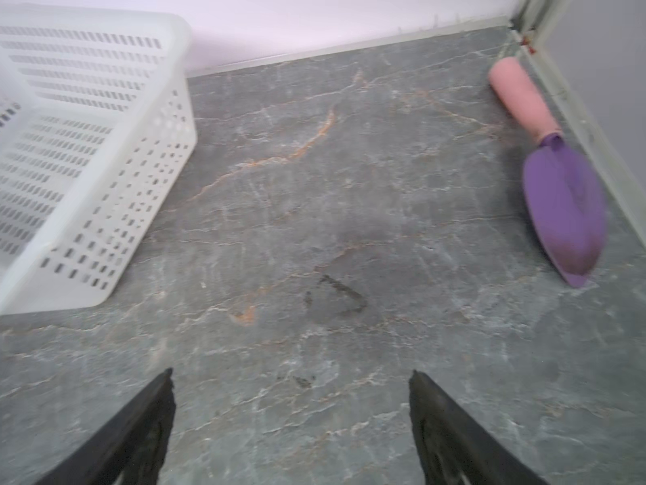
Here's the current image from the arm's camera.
- TCP approach distance the white perforated basket at (24,168): 0.283 m
- lateral gap from the fingertips to the pink handle at (524,95): right: 0.214 m
- the white perforated basket at (24,168) vertical alignment error from the tool axis, hand camera: up: 0.007 m
- the white perforated basket at (24,168) lateral side relative to the gripper: left
- fingers to the pink handle at (524,95) forward along the gripper's axis: 0.213 m
